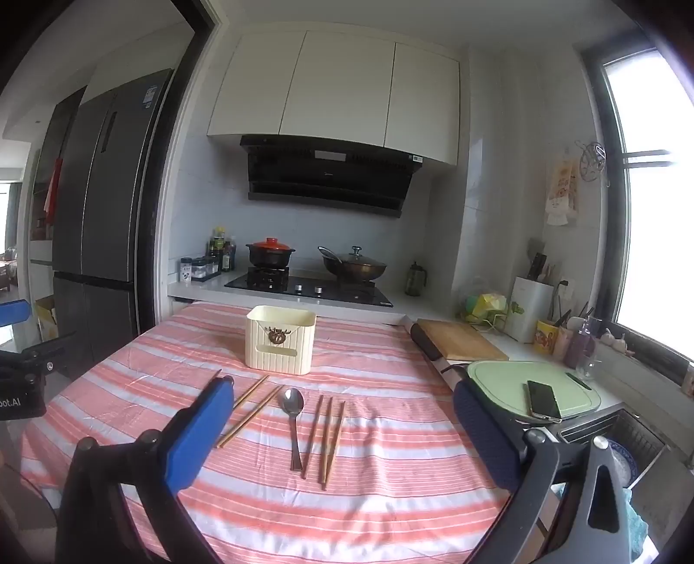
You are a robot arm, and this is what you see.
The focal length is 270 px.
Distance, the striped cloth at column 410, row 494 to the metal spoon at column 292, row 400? 27.6 cm
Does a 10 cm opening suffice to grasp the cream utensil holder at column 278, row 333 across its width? no
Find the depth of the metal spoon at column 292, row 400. 47.8 cm
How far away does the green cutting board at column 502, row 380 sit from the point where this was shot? 52.1 cm
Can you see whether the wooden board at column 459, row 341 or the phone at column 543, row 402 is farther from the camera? the wooden board
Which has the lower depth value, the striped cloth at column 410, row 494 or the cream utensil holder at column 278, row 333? the striped cloth
